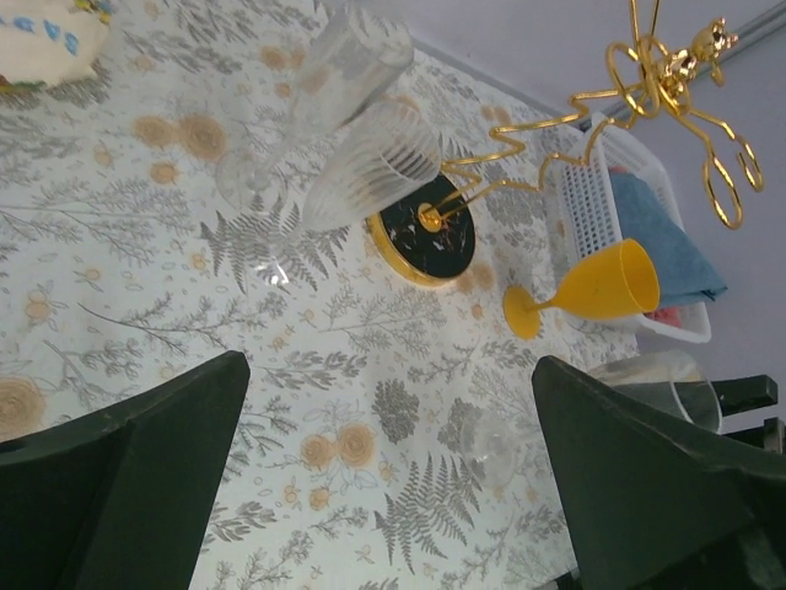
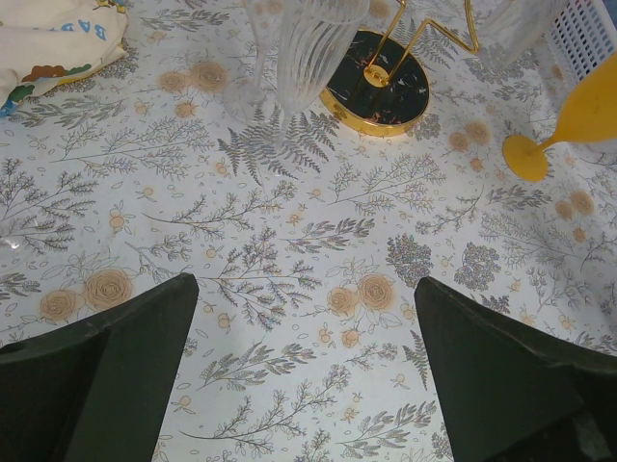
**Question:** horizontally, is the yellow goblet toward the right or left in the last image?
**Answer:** right

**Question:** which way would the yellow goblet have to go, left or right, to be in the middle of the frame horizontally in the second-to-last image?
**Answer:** left

